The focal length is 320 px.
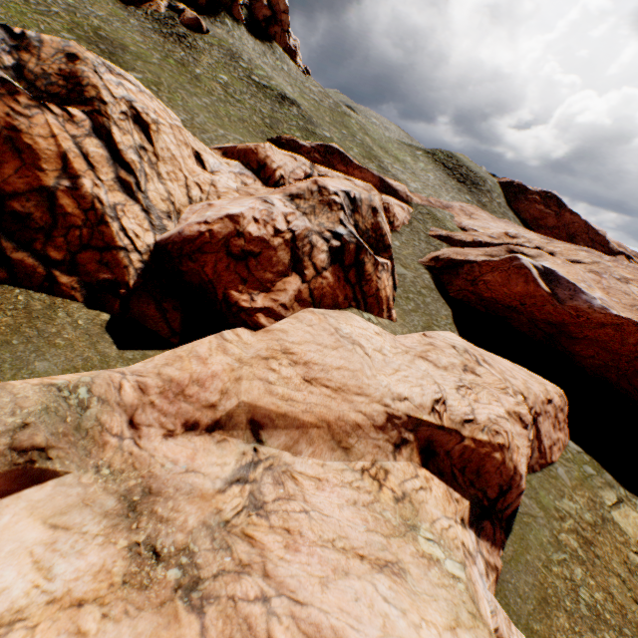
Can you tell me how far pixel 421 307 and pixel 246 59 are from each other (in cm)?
4679

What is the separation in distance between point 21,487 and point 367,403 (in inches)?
420

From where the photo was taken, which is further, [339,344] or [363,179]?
[363,179]

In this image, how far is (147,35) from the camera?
38.3 m

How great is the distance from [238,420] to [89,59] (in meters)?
18.3

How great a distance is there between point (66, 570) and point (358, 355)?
1099cm

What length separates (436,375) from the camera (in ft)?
50.3

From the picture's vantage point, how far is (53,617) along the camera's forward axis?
6.04 meters

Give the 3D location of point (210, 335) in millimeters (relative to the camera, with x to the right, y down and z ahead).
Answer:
(-5038, 766, 14859)

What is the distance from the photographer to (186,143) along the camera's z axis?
19141mm

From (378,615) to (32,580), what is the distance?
23.0ft

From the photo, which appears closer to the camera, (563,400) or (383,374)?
(383,374)

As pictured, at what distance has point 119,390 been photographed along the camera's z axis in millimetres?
10711

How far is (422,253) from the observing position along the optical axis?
3200cm

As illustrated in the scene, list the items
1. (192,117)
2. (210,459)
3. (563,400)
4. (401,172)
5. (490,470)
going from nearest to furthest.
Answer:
(210,459)
(490,470)
(563,400)
(192,117)
(401,172)

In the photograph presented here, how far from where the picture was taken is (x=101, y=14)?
3609 cm

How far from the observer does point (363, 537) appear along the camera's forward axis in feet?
28.0

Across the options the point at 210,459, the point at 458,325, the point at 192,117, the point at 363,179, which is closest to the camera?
the point at 210,459

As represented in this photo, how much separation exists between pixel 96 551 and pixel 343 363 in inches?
377

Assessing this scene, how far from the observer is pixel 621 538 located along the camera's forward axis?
16422 mm

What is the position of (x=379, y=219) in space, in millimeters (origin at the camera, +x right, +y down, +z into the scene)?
(4056, -6671, 21453)

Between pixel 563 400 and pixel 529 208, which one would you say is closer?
pixel 563 400

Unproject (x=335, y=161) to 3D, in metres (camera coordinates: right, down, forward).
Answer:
(1.84, -17.60, 35.75)
